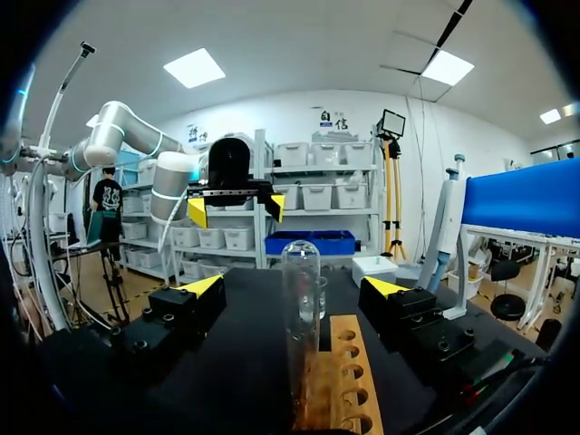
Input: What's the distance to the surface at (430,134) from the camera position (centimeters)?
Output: about 210.4 centimeters
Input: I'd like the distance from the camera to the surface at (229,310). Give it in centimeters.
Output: about 37.9 centimeters
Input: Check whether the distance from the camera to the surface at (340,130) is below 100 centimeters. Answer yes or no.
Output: no
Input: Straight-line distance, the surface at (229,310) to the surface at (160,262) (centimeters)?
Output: about 282.2 centimeters
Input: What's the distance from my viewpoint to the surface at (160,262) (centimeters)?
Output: about 237.1 centimeters
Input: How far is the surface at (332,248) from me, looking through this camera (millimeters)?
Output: about 1684 millimeters
